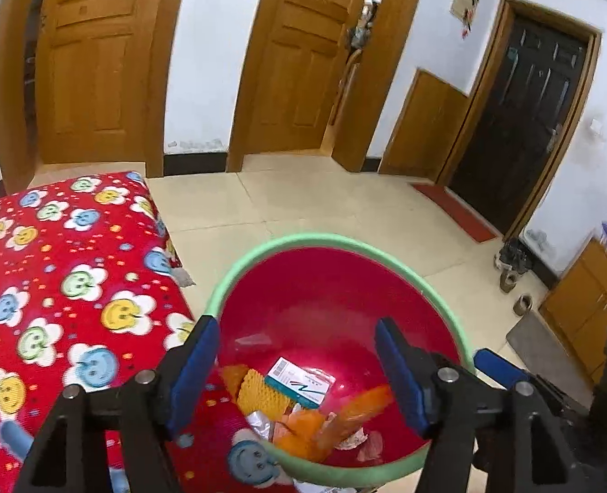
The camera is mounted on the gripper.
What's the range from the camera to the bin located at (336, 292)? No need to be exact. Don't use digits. thirty-four centimetres
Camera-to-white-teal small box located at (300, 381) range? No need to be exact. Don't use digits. thirty-eight centimetres
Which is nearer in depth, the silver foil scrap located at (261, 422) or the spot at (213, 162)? the silver foil scrap located at (261, 422)
